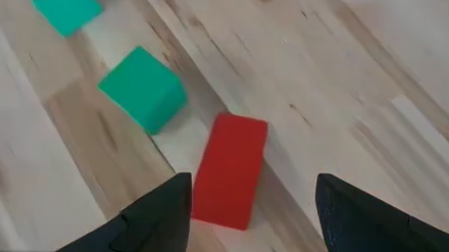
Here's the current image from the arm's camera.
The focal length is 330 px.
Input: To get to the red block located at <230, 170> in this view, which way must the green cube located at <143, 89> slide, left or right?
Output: right
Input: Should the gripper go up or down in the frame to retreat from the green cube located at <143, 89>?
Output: down
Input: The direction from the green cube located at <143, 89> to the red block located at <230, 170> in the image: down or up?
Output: down
